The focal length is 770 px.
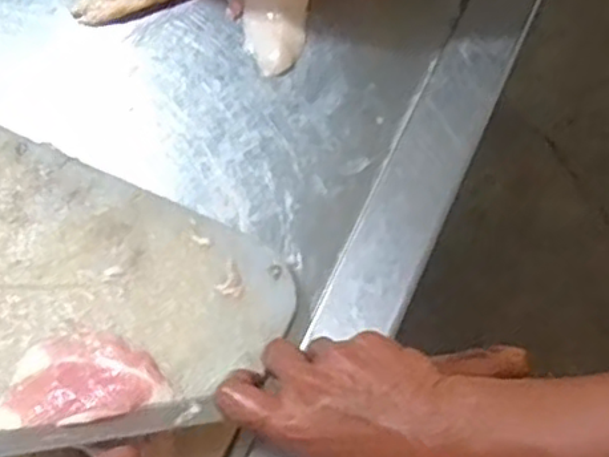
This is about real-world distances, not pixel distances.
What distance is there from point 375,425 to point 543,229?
111.9 cm

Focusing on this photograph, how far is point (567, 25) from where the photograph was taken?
5.418ft

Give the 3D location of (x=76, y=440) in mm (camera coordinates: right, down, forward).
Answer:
(-126, 118, 421)

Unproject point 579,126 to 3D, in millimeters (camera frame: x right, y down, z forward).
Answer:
(513, -191, 1467)

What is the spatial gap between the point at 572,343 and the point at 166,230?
918 millimetres

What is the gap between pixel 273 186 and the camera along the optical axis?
0.553 metres

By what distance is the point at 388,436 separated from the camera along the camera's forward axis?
393 millimetres

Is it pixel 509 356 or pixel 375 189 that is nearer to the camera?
pixel 509 356

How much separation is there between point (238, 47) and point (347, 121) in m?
0.108

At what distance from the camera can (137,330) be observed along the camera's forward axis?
0.482m

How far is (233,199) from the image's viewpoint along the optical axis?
548 millimetres

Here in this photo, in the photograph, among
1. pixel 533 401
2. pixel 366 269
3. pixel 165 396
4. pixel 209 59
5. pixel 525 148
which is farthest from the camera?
pixel 525 148

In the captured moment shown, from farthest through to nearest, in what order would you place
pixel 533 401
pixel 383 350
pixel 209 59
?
pixel 209 59 > pixel 383 350 > pixel 533 401

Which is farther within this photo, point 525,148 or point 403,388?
point 525,148

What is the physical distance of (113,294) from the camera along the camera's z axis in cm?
49.3

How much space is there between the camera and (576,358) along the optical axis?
4.042 feet

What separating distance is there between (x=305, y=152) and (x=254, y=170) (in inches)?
1.58

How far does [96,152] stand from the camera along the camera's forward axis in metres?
0.568

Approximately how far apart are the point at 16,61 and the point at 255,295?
277mm

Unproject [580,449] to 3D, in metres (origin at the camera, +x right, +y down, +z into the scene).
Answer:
(0.125, 0.101, 0.361)

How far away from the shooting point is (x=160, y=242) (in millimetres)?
511

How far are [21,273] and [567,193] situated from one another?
1.161 metres

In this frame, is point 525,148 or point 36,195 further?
point 525,148
